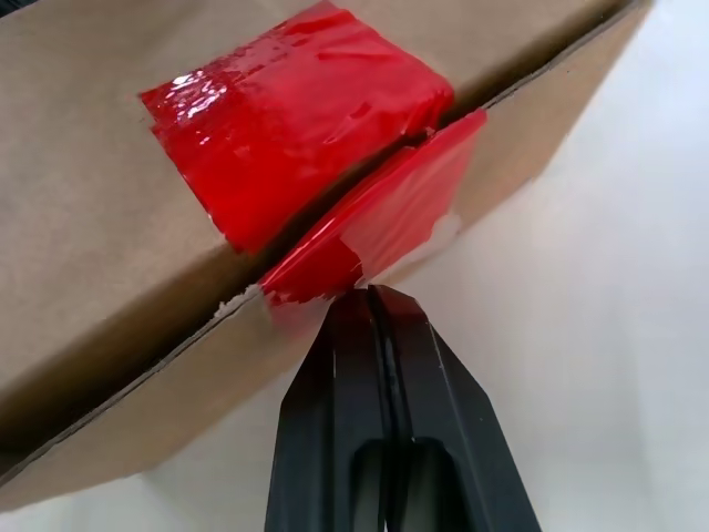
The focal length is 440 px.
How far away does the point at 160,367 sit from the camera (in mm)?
68

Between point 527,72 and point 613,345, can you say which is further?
point 613,345

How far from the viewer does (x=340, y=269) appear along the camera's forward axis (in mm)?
82

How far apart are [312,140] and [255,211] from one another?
0.01 metres

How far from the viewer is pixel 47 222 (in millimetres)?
71

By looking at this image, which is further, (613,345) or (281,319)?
(613,345)

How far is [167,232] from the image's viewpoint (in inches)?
2.66

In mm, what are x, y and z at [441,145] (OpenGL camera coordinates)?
(15, 19, -71)

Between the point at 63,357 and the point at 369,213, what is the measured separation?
50mm

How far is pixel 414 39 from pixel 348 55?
0.50 inches

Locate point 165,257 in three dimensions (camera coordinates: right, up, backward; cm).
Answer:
(-2.8, 0.1, -6.6)

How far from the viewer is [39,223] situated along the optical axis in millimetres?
71

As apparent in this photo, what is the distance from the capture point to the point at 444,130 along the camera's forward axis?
73mm

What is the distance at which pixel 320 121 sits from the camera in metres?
0.07

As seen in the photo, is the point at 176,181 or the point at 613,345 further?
the point at 613,345

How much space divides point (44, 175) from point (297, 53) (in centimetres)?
4.9

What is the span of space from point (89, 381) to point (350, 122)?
5.6 cm

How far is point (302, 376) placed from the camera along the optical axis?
0.07 meters

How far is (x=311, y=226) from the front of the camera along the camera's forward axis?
0.226ft

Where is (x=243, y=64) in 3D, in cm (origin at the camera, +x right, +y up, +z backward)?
(-1.9, 3.6, -7.8)
